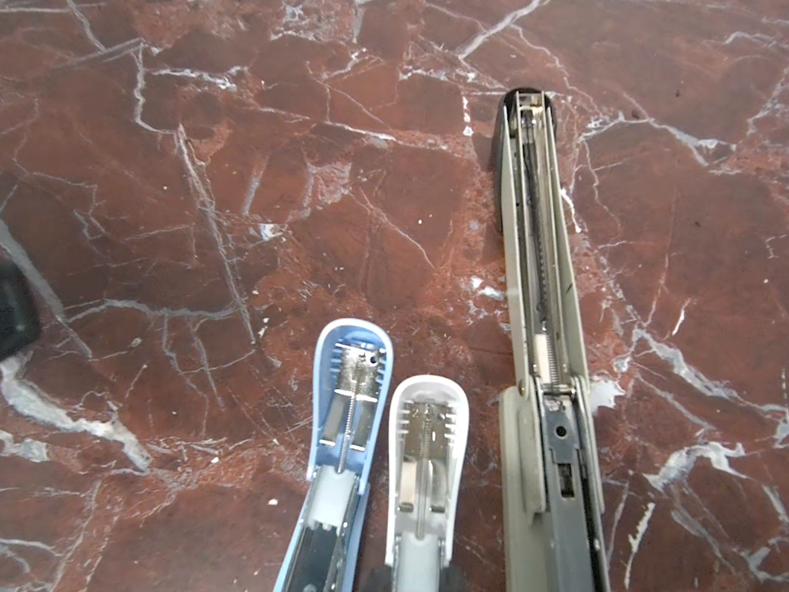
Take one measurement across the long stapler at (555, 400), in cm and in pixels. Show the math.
Physical span ≈ 3.5 cm
Opposite edges: (499, 407), (589, 397)
Span in pixels = √((589 - 499)² + (407 - 397)²) = 91 px
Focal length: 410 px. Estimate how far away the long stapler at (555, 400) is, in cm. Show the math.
Depth = focal length · physical span / span in pixels = 410 · 3.5 / 91 = 15.8 cm
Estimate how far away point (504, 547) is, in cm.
15.5
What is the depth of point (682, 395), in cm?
17.3
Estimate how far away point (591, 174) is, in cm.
21.3
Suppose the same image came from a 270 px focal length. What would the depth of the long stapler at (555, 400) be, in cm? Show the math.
Depth = focal length · physical span / span in pixels = 270 · 3.5 / 91 = 10.4 cm
